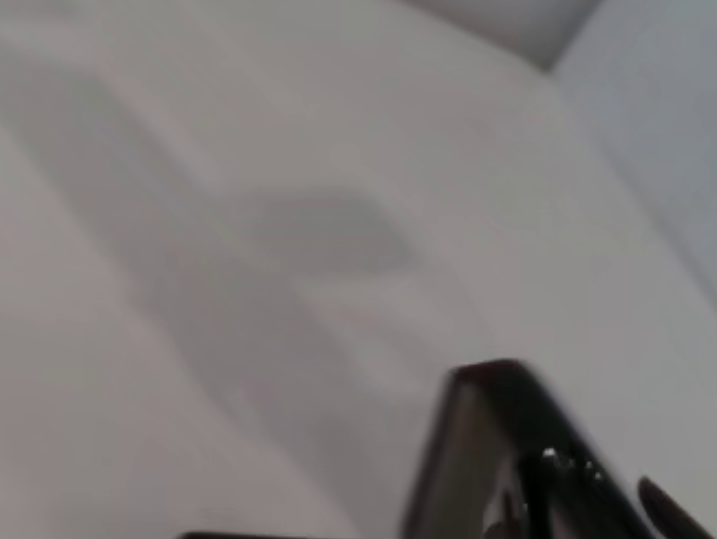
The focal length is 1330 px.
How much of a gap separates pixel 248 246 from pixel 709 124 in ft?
0.972

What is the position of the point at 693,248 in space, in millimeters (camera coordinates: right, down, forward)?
(144, -9, 591)

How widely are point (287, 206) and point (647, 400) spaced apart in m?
0.143

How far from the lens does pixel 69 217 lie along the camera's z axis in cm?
33.4

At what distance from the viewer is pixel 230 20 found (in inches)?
19.36

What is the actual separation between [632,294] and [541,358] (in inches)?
4.09

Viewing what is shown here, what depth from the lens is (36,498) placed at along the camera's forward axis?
256 millimetres

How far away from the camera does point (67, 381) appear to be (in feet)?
0.940

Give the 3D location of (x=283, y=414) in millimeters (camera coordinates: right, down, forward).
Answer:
(-18, 35, 326)

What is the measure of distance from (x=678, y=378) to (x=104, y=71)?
0.762 ft

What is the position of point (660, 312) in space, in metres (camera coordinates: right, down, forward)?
(0.116, 0.016, 0.530)

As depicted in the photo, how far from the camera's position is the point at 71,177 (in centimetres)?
34.9

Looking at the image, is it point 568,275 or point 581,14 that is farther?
point 581,14

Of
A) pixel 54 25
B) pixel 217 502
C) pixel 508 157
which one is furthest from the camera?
pixel 508 157

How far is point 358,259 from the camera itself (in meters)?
0.411

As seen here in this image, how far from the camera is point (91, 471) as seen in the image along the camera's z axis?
27.0 cm

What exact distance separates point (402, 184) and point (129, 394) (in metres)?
0.198

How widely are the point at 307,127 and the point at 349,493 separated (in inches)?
7.01

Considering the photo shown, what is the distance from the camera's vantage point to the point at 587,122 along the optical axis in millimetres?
662

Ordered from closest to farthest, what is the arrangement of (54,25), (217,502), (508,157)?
(217,502) < (54,25) < (508,157)

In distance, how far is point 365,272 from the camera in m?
0.405

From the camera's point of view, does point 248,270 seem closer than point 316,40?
Yes
